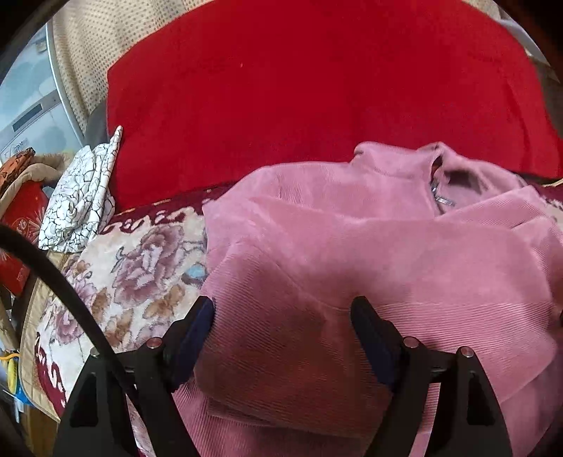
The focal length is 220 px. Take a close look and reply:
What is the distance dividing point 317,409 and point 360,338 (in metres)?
0.046

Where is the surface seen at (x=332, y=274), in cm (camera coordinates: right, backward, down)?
(3.6, -14.4, 2.3)

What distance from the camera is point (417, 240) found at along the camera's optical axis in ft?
0.437

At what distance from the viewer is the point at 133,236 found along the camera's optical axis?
0.309 metres

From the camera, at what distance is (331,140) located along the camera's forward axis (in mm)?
312

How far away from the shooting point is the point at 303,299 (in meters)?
0.130

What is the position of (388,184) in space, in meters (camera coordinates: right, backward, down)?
(0.124, -0.215, -0.065)

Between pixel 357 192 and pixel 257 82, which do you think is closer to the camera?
pixel 357 192

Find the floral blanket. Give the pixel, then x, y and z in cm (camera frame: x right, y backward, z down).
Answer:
[141, 267], at (-18.1, -24.0, 3.4)

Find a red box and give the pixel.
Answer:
[21, 211]

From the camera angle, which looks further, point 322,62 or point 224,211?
point 322,62

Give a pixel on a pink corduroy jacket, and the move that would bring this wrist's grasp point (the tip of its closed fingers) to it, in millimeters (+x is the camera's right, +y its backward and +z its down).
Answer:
(352, 246), offset (55, -24, -31)

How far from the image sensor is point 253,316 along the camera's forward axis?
11.1 cm

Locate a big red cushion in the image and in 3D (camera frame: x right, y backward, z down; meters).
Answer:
[317, 91], at (0.064, -0.296, -0.254)

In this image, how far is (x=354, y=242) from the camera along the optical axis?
0.156m

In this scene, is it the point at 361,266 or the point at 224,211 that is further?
the point at 224,211

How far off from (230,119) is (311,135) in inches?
5.86

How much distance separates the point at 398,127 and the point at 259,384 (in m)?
0.382

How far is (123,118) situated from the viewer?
39.7cm

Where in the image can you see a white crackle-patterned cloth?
(81,197)

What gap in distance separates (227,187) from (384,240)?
26.6 cm

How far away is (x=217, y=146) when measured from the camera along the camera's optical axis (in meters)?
0.350
